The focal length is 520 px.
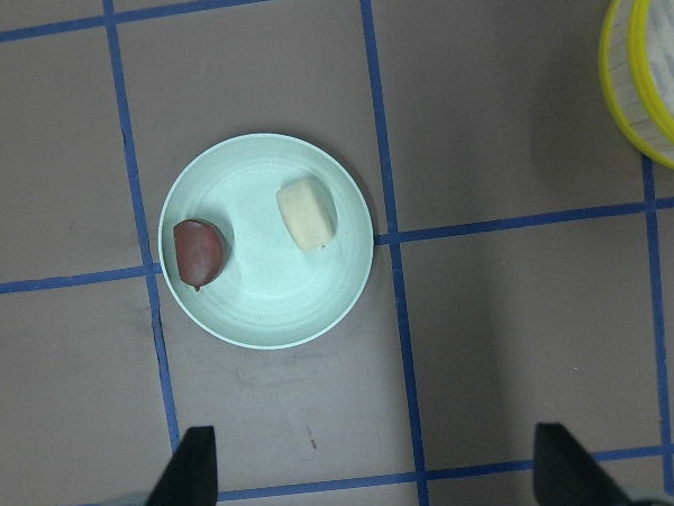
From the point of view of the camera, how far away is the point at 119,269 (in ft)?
1.68

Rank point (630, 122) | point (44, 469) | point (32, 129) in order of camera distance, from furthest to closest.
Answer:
point (44, 469) > point (32, 129) > point (630, 122)

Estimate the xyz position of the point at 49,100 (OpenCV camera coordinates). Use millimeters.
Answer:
(-278, -148, 499)

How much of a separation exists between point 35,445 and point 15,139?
0.31 m

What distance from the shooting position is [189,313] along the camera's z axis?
0.49m

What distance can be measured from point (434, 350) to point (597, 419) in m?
0.17

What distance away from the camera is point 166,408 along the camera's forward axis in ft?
1.72

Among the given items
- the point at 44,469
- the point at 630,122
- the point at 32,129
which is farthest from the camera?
the point at 44,469

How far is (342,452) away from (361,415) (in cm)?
4.3

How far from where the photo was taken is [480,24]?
0.48 m

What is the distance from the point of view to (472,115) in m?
0.49

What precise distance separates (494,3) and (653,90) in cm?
15.9

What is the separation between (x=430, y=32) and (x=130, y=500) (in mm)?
549

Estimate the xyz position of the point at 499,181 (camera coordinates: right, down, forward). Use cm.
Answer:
(15.4, -6.8, 49.2)

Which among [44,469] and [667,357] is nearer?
[667,357]

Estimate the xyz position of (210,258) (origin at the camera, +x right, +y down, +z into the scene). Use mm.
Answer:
(-114, 5, 468)

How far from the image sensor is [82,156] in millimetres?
503

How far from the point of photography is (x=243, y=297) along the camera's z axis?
508 millimetres

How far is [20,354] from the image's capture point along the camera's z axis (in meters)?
0.52

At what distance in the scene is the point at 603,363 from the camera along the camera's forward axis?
1.657 ft

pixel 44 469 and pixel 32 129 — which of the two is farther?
pixel 44 469

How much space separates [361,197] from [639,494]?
0.39m
